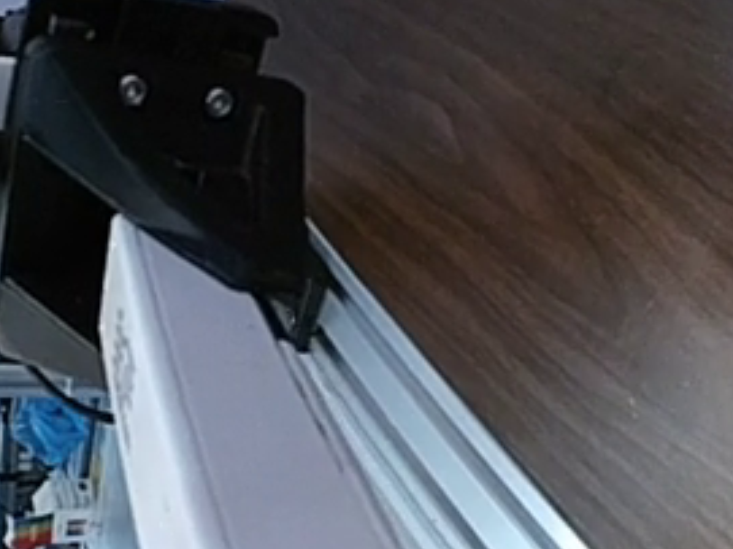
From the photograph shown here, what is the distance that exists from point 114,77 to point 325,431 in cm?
10.4

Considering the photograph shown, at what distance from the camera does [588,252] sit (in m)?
0.314

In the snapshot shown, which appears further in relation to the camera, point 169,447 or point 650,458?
point 650,458

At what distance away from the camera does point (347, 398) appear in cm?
45.5

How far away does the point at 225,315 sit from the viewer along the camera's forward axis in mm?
146

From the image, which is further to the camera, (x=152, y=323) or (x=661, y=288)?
(x=661, y=288)

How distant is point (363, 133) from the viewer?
0.450 metres

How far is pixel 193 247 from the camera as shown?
0.159m

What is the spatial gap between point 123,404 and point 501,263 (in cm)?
22.8

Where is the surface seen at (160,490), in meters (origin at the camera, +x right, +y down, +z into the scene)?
(-0.027, 0.028, 0.117)

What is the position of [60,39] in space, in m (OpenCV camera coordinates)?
(-0.070, -0.052, 0.195)

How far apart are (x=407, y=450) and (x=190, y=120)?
0.797 feet

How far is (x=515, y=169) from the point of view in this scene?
1.144ft

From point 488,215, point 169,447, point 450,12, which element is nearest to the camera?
point 169,447

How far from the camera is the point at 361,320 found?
44.8 cm

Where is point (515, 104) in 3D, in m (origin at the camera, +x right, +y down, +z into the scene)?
(0.058, -0.066, 0.349)

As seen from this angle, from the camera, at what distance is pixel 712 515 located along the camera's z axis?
0.263m

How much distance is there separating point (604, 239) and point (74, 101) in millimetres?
191

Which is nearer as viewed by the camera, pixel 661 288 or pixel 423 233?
pixel 661 288

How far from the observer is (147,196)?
0.167 m

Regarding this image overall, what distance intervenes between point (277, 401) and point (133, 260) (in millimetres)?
45

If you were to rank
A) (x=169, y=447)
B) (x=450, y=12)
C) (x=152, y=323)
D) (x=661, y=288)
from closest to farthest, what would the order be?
(x=169, y=447) < (x=152, y=323) < (x=661, y=288) < (x=450, y=12)

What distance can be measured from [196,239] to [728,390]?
176mm
